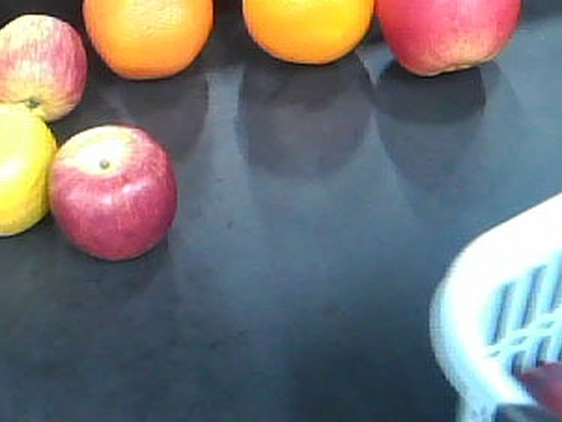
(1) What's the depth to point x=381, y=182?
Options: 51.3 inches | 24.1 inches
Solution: 24.1 inches
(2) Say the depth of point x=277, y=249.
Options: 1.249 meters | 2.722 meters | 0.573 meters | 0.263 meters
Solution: 0.573 meters
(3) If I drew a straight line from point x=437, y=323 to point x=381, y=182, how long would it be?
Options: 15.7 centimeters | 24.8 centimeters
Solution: 24.8 centimeters
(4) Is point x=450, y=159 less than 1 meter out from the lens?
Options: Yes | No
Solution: Yes
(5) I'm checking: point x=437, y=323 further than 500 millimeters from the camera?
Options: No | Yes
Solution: No
